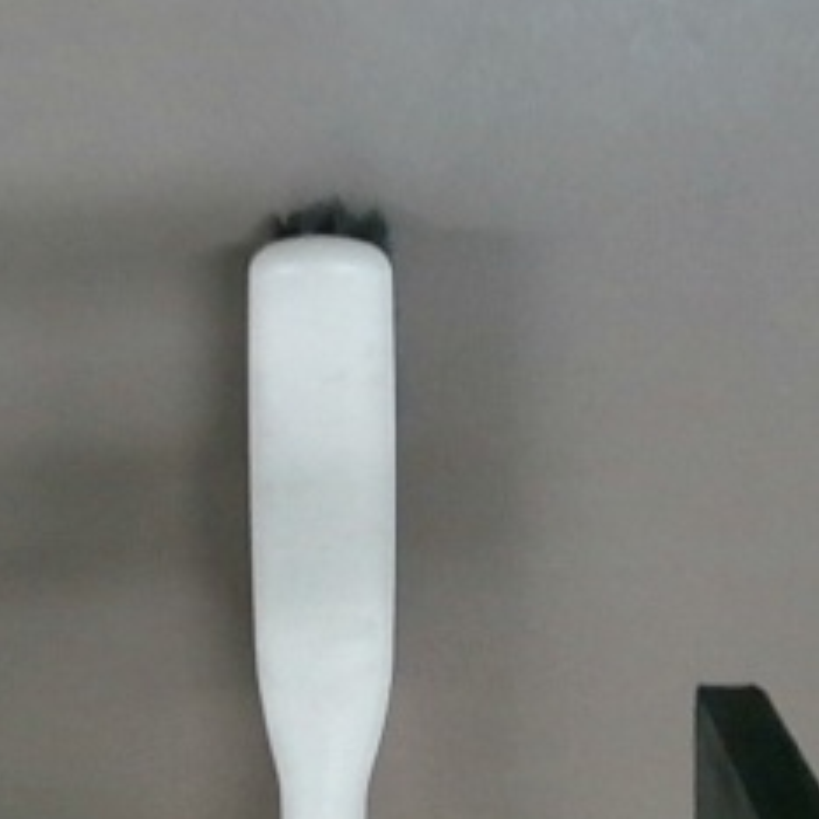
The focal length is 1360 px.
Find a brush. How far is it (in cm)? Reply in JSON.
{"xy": [320, 281], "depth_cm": 36.9}
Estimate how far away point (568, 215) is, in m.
0.400
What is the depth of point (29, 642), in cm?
41.6
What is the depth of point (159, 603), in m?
0.414
